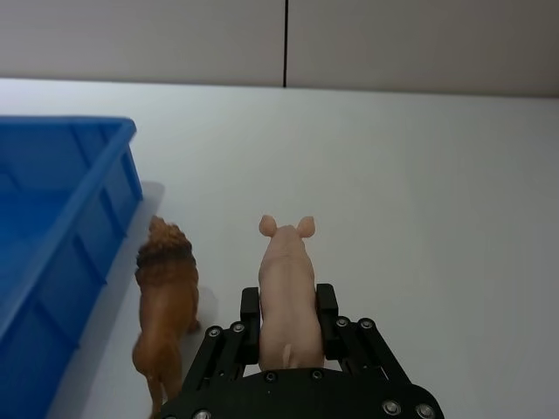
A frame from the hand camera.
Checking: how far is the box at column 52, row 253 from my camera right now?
Roughly 17.7 centimeters.
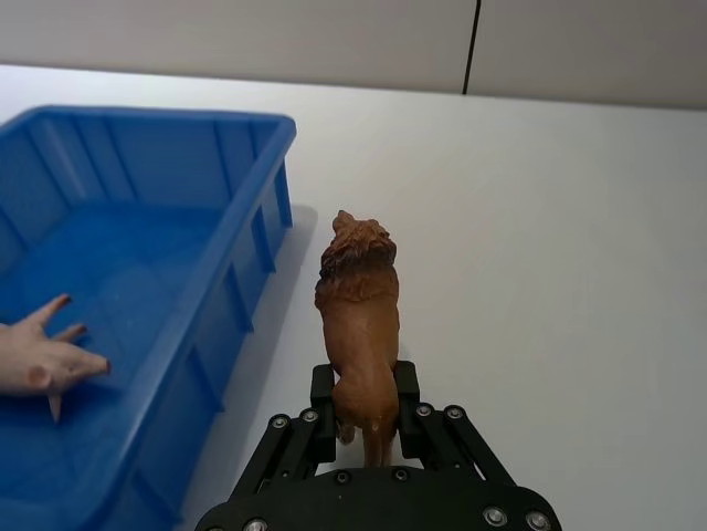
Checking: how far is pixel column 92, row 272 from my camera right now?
Roughly 26.7 centimeters.
